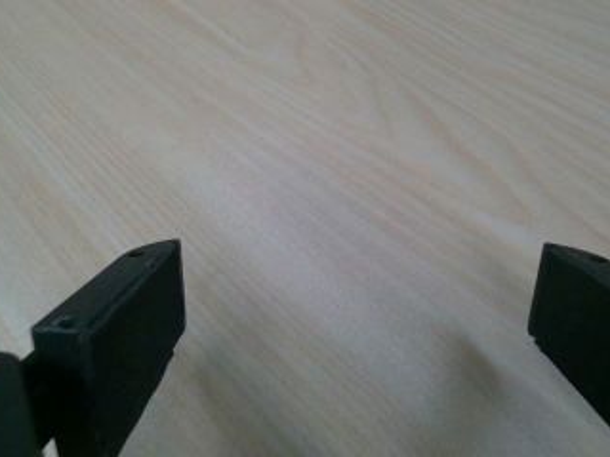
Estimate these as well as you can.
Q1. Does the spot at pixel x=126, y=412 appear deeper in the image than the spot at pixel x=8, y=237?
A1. Nope.

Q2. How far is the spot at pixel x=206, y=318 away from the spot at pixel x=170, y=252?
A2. Roughly 3.7 centimetres.

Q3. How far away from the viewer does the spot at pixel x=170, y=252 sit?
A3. Roughly 8.4 centimetres.

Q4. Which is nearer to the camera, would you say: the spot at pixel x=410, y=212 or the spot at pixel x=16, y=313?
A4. The spot at pixel x=16, y=313.

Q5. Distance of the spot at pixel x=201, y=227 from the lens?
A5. Roughly 13.0 centimetres.

